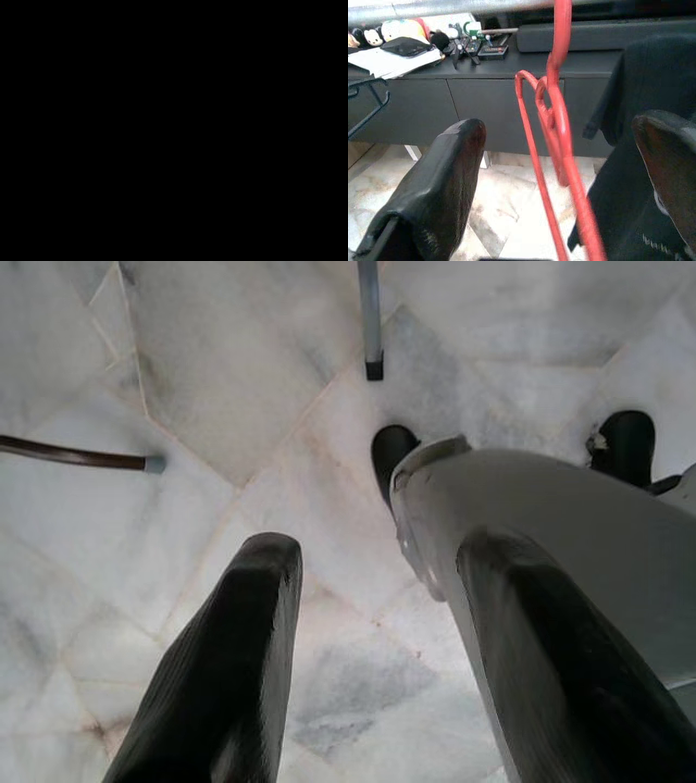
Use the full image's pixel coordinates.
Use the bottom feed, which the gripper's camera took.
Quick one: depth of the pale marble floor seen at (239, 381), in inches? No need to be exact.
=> 24
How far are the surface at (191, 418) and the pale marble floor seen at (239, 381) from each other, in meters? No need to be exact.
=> 0.09
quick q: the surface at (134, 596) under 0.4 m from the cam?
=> No
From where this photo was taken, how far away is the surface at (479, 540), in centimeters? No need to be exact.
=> 10
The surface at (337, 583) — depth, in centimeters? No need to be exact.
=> 65
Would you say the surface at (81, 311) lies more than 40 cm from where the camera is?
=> Yes
